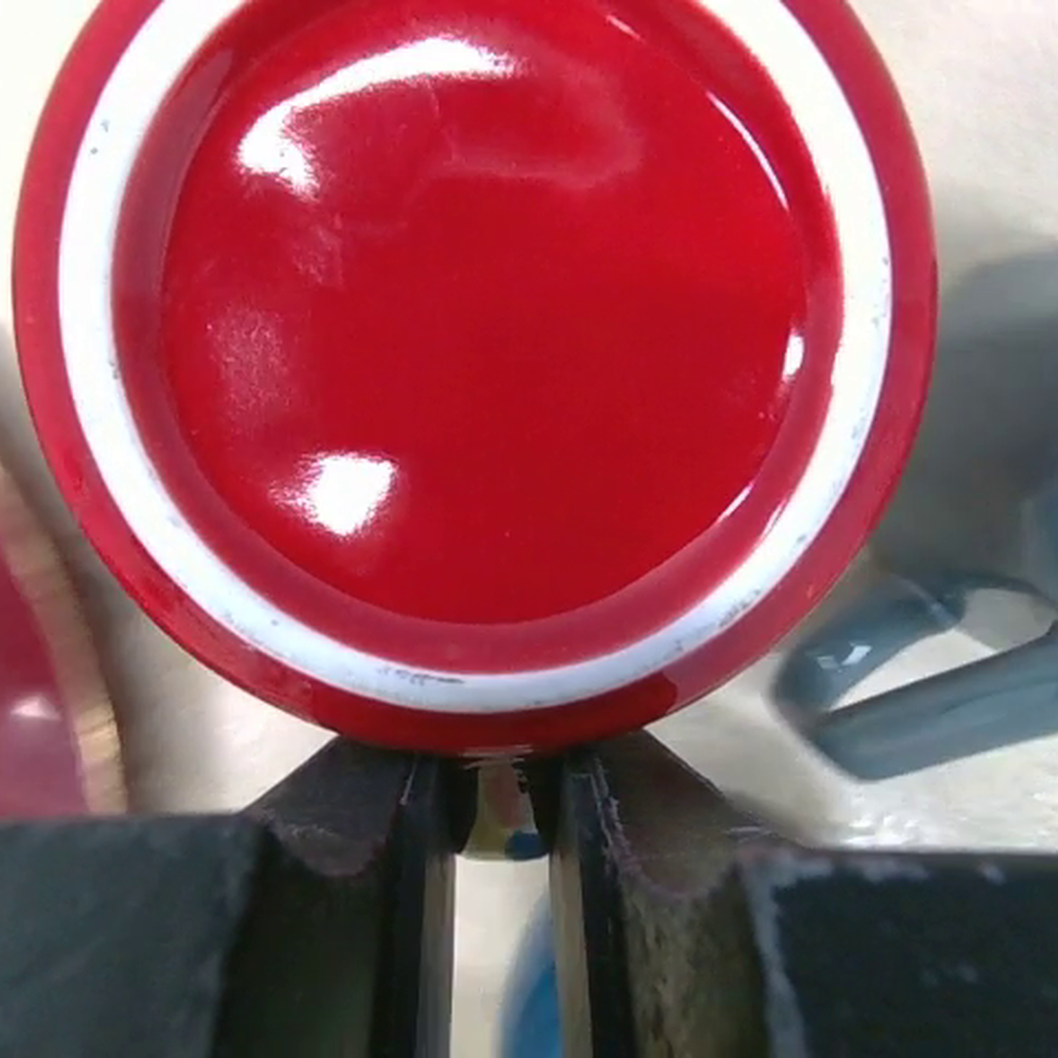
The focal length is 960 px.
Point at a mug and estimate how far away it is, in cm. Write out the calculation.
Position in the image: (479, 296)
Endpoints: (25, 378), (924, 378)
Size in the image = 924 − 25 = 899 px
Real size ≈ 8.2 cm
Distance from the camera = focal length × real size / size in the image = 960 × 8.2 / 899 = 8.8 cm
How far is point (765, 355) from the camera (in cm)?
9.1
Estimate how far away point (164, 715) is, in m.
0.229
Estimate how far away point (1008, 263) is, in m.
0.186
